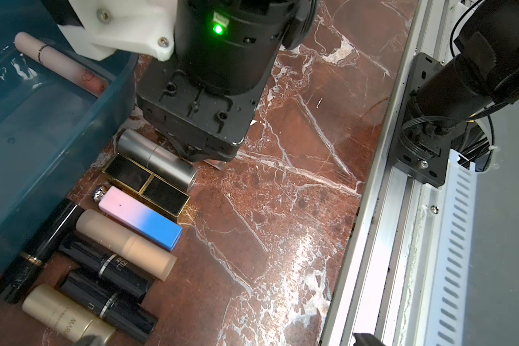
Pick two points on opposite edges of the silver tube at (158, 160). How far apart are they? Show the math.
Physical span ≈ 7.8 cm
Edges: (119, 137), (194, 182)
Span in pixels = sqrt((194 - 119)^2 + (182 - 137)^2) = 87 px
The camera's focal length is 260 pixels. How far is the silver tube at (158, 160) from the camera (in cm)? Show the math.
Distance from the camera = focal length * physical span / span in pixels = 260 * 7.8 / 87 = 23.3 cm
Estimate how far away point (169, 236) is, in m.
0.214
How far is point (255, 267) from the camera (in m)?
0.239
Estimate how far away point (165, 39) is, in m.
0.142
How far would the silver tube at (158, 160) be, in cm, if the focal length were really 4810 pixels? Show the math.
Distance from the camera = focal length * physical span / span in pixels = 4810 * 7.8 / 87 = 431.2 cm
